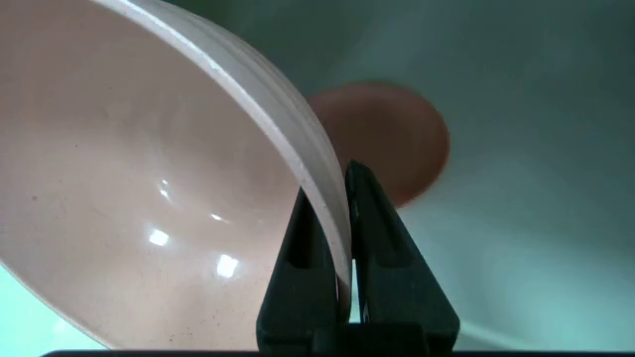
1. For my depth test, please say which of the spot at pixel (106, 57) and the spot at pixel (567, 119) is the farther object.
spot at pixel (567, 119)
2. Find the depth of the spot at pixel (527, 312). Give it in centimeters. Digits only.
19.9
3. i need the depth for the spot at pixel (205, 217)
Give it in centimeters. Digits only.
16.3
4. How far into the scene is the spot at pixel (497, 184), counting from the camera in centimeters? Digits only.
24.9
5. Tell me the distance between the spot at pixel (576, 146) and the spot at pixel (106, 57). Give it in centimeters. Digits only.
31.2
